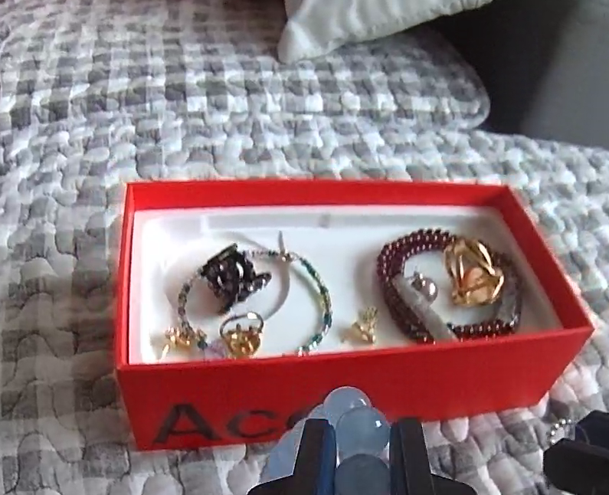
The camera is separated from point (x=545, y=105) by 45 cm.
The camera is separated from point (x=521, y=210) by 25 cm.
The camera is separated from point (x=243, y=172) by 34 cm.
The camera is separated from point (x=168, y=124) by 37 cm.
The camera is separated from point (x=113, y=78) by 43 cm.
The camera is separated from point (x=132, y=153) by 34 cm.
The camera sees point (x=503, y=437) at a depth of 23 cm.
